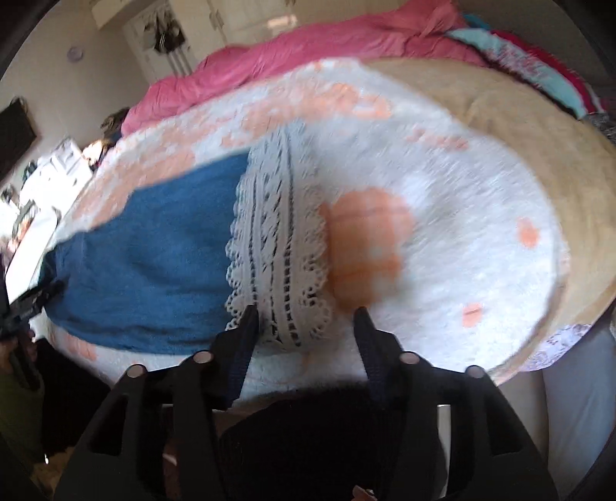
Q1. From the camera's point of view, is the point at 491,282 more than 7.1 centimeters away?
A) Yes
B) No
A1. A)

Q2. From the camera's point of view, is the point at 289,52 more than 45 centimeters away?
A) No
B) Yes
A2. B)

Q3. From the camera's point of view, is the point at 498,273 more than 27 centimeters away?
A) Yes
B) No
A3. B)

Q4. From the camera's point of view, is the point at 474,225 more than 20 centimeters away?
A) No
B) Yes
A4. A)

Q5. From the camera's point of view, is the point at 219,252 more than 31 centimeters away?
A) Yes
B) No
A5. B)

